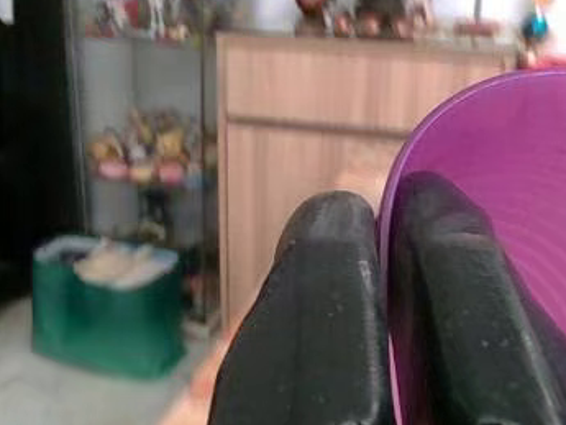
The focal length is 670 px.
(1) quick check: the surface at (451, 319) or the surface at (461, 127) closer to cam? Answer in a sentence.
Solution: Of the surface at (451, 319) and the surface at (461, 127), the camera is closer to the surface at (451, 319).
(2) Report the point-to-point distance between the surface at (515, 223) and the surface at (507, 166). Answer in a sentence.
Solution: The distance from the surface at (515, 223) to the surface at (507, 166) is 0.013 m.
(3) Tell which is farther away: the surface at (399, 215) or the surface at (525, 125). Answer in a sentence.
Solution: Of the surface at (399, 215) and the surface at (525, 125), the one sitting further away is the surface at (525, 125).
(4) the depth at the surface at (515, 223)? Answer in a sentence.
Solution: The distance from the camera to the surface at (515, 223) is 0.133 m.
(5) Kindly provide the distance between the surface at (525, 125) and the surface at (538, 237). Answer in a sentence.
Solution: A straight line from the surface at (525, 125) to the surface at (538, 237) would be 0.025 m long.
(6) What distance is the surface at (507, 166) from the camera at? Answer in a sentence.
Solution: In this image, the depth of the surface at (507, 166) is roughly 0.127 m.
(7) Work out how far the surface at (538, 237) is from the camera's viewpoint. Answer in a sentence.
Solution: The distance between the lens and the surface at (538, 237) is 0.134 m.
